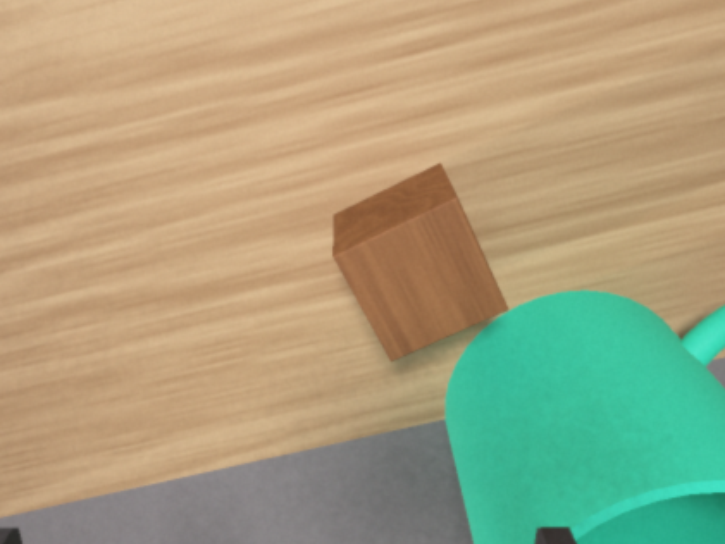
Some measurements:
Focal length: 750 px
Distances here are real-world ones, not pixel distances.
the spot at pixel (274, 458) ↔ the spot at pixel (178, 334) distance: 2.2 inches
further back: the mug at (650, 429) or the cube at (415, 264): the cube
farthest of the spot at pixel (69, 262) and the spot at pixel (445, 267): the spot at pixel (69, 262)
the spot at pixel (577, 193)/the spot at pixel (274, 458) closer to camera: the spot at pixel (577, 193)
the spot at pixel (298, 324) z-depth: 9.0 inches
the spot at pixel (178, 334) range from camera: 9.0 inches
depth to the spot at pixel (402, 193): 8.0 inches
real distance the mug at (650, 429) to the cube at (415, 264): 2.6 inches
